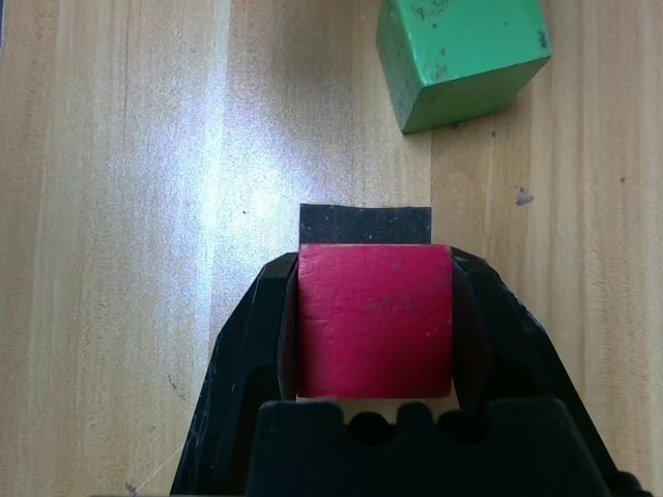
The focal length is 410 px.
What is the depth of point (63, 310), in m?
0.15
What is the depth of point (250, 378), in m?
0.08
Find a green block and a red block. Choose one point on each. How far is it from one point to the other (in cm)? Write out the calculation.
Green block: pixel (459, 57), depth ~ 11.7 cm
Red block: pixel (374, 333), depth ~ 10.6 cm
Difference across the image ~ 8.2 cm
Depth difference = 11.7 - 10.6 = 1.1 cm
Total distance = sqrt(difference across the image**2 + depth difference**2) = sqrt(8.2**2 + 1.1**2) = 8.3 cm
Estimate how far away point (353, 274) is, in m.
0.11
